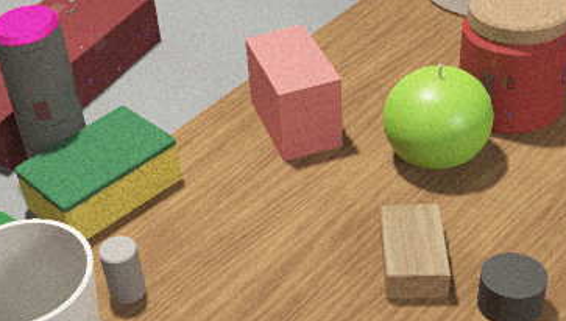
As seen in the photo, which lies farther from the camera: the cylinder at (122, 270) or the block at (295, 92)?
the block
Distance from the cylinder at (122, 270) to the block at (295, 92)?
19.2 centimetres
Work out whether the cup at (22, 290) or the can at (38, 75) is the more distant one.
the can
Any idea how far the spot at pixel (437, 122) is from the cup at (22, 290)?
30.8 centimetres
